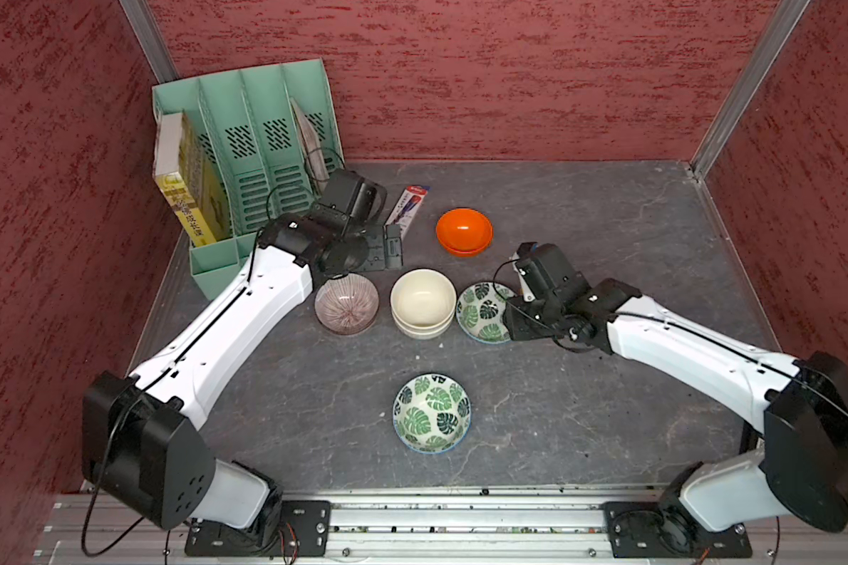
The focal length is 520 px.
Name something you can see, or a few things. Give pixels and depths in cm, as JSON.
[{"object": "yellow book", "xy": [191, 177], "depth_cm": 89.7}, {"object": "green file organizer", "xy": [265, 130], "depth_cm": 113.9}]
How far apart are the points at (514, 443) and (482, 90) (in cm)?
69.5
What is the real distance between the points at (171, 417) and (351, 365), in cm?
52.4
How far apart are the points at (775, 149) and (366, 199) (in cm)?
84.9
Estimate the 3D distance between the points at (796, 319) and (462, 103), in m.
0.770
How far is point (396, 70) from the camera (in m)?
1.074
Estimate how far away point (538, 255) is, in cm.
67.3
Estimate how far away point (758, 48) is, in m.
1.014
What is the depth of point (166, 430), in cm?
40.2
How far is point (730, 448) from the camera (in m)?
0.835
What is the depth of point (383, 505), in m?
0.785
